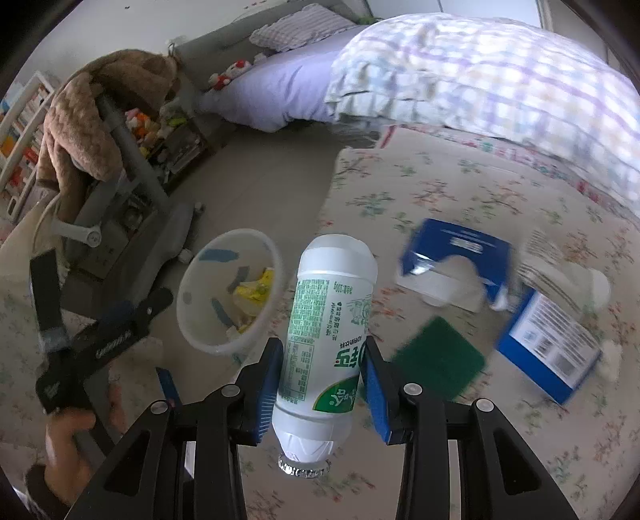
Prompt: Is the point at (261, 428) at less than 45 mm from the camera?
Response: no

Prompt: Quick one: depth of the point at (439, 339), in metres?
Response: 0.16

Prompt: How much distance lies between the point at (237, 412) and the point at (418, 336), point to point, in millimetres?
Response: 142

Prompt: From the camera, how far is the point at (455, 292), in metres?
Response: 0.20

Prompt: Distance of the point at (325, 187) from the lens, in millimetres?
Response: 805

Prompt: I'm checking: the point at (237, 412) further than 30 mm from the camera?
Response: yes

